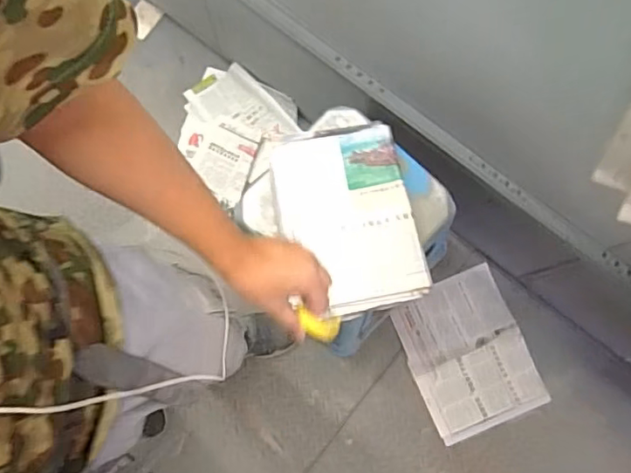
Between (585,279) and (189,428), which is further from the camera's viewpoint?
(189,428)

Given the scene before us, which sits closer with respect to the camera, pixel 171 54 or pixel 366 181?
pixel 366 181

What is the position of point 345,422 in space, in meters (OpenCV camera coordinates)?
(0.069, 0.431, 1.298)

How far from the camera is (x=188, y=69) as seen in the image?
144.9cm

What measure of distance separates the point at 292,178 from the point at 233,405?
636 mm

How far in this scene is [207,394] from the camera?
1.314 m

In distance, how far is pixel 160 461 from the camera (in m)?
1.255

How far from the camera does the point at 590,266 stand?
38.87 inches

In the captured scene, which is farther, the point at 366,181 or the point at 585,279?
the point at 585,279

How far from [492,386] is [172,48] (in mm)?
1156

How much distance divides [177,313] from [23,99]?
350 millimetres

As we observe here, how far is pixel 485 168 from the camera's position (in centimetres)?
96.9

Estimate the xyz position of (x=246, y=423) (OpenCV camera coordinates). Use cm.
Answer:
(-15.9, 43.2, 129.8)

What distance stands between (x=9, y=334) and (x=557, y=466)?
4.290 ft

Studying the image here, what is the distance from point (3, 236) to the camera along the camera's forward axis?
413 millimetres

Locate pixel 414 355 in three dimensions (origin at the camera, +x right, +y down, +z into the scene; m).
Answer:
(0.236, 0.282, 1.323)

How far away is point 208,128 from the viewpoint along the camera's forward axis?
4.692 feet

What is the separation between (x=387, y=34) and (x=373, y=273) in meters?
0.407

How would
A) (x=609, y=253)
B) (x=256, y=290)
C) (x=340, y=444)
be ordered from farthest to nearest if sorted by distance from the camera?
(x=340, y=444) > (x=609, y=253) > (x=256, y=290)

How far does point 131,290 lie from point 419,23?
0.638 metres

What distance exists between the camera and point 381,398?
1.314m

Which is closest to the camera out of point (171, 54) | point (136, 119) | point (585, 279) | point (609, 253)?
point (136, 119)

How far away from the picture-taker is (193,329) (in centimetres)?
63.9
